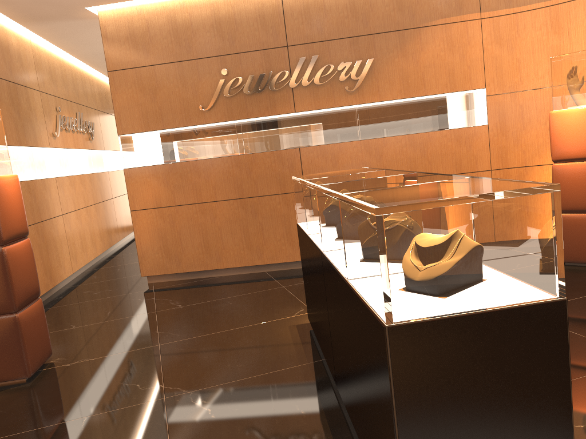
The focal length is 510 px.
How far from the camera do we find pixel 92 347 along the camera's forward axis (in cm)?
426

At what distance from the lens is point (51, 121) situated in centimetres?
701

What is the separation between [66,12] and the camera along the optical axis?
232 inches

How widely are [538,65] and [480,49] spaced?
0.63 meters

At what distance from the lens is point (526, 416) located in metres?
1.67

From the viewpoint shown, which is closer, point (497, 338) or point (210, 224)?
point (497, 338)

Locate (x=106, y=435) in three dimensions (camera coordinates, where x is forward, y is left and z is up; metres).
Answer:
(2.80, 1.03, -1.19)

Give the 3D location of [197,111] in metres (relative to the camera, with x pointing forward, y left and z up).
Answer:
(5.95, 1.12, 1.27)

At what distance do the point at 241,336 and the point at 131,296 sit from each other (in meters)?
2.21

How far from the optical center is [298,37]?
5739 mm

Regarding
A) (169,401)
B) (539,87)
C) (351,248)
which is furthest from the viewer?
(539,87)

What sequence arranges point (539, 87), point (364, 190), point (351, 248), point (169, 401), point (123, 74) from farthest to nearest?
point (123, 74) > point (539, 87) > point (169, 401) > point (364, 190) > point (351, 248)

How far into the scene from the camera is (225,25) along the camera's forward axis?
5.78 m

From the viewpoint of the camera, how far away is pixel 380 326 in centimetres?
164

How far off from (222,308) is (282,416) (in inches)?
87.8

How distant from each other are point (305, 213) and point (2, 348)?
7.75ft

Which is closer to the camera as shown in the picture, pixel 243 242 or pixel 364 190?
pixel 364 190

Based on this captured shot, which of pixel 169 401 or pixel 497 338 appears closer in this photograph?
pixel 497 338

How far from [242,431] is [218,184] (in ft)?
12.4

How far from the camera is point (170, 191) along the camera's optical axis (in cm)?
612

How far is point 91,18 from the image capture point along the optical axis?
619 cm

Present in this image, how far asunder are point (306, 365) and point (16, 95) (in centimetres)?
489

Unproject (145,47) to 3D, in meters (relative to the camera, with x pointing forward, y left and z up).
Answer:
(5.89, 1.72, 2.00)
